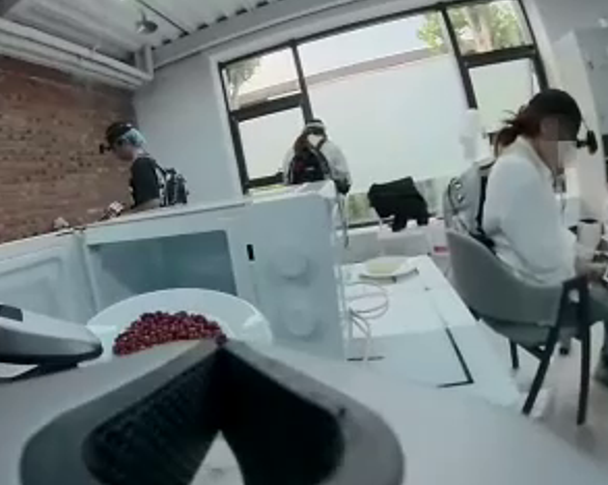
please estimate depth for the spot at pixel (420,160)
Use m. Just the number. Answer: 2.78
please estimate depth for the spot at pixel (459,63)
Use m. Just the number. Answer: 2.47
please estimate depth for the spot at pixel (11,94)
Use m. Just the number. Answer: 1.47
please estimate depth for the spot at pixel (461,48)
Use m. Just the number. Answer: 2.43
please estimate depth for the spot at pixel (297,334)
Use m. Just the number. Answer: 0.34
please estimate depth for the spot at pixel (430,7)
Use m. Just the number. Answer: 2.38
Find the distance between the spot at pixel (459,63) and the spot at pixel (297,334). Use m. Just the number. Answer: 3.03
